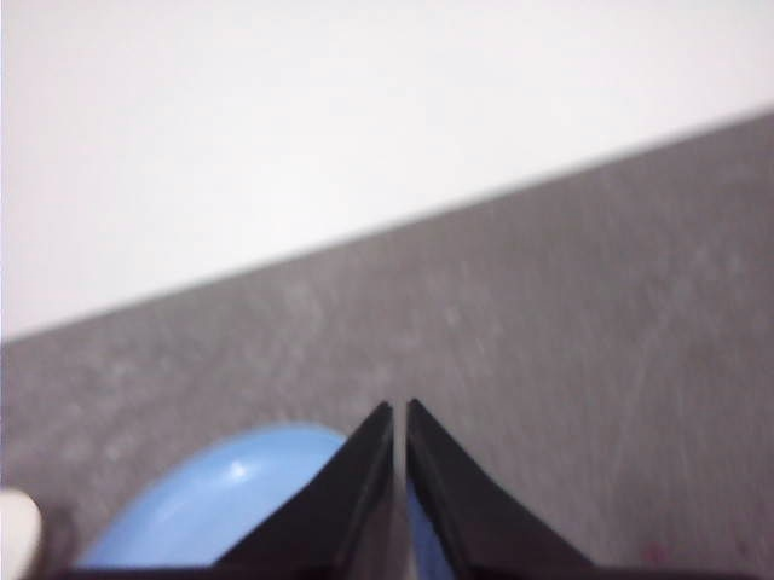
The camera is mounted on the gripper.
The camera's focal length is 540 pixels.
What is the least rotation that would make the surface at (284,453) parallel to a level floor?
Around 41 degrees
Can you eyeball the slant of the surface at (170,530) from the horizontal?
Around 9 degrees
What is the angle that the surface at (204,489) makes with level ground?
Around 29 degrees
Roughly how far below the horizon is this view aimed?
Around 25 degrees
